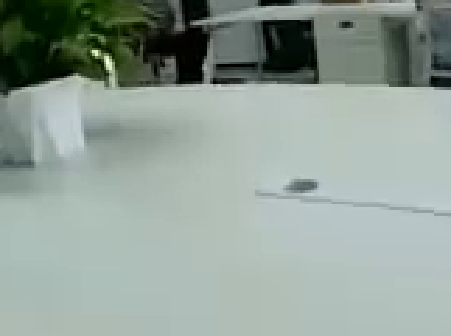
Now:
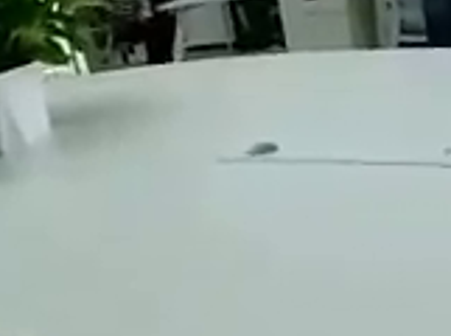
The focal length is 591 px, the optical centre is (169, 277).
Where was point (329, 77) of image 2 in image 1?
[368, 114]
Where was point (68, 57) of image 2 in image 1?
[107, 72]
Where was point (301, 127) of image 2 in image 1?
[340, 165]
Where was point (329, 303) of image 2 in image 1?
out of view
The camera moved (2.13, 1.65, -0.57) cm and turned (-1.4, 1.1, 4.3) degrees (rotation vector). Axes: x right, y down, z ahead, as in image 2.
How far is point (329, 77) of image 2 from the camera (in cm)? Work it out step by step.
In image 1: (368, 114)
Lens distortion: too large to triangulate
Depth ≈ 90.4 cm
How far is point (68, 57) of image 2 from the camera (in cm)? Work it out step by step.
In image 1: (107, 72)
Lens distortion: too large to triangulate
Depth ≈ 85.2 cm
